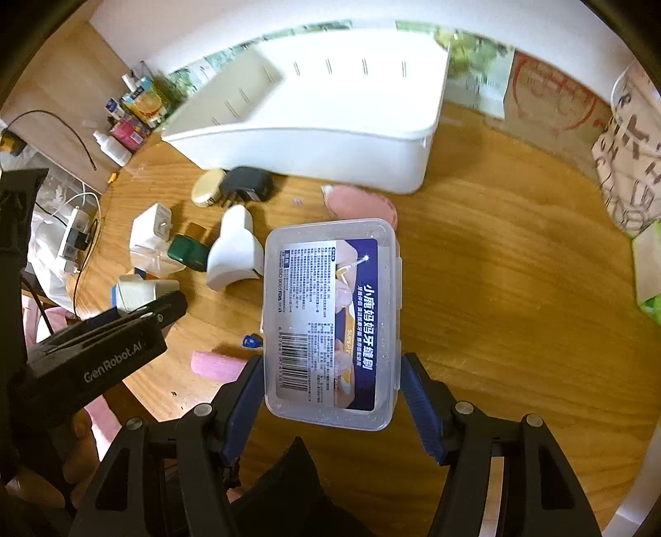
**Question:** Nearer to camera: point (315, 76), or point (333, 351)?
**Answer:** point (333, 351)

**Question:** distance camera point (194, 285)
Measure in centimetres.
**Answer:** 25.0 centimetres

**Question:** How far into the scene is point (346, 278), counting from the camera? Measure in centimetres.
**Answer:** 10.0 centimetres

